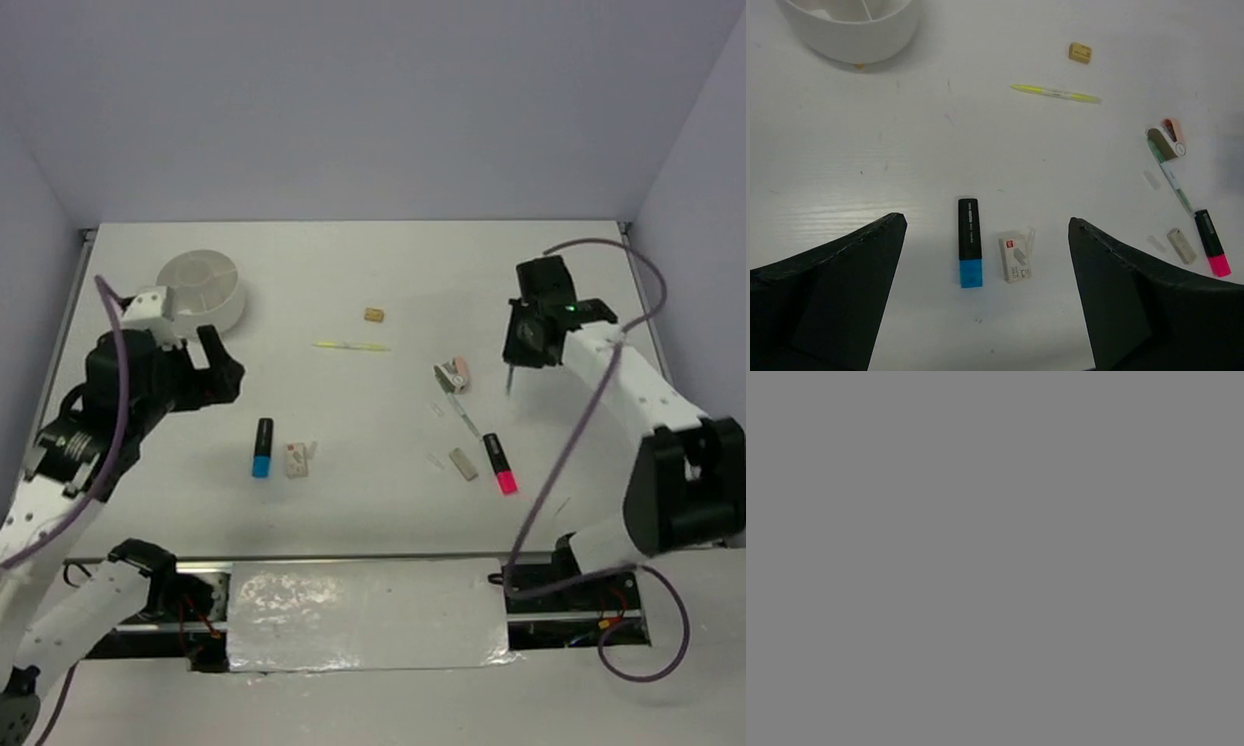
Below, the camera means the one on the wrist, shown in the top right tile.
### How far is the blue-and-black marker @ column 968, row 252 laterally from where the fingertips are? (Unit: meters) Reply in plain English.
To line the gripper up with the blue-and-black marker @ column 968, row 252, it needs to move 0.029 meters to the left.

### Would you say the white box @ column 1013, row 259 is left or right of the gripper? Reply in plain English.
In this image, the white box @ column 1013, row 259 sits on the gripper's right.

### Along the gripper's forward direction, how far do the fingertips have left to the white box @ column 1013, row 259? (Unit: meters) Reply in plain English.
The approach-axis offset between the TCP and the white box @ column 1013, row 259 is 0.086 meters.

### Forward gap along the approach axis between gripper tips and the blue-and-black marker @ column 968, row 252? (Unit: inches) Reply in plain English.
Along where the gripper points, the separation between its tips and the blue-and-black marker @ column 968, row 252 is 3.4 inches.

